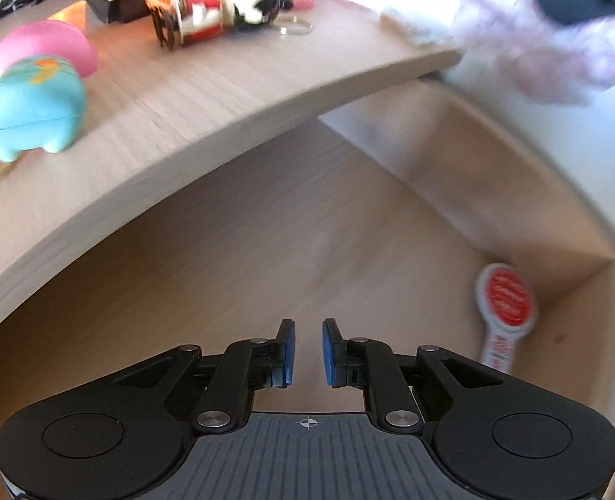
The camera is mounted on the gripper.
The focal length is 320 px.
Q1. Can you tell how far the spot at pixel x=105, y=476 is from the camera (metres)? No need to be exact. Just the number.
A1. 0.04

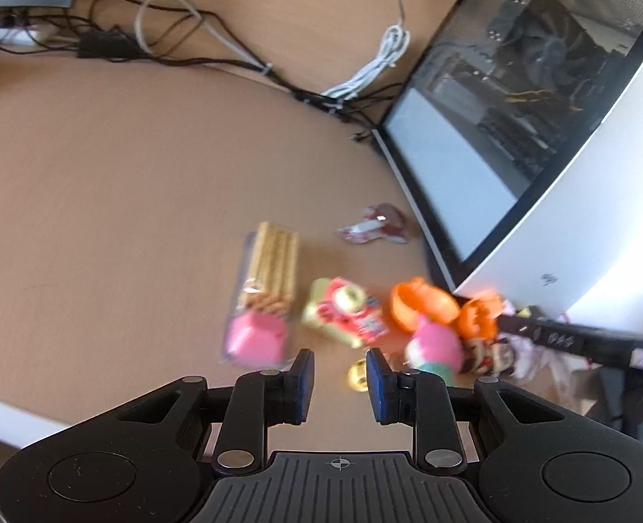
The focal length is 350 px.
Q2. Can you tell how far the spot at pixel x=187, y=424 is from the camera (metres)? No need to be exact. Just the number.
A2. 0.08

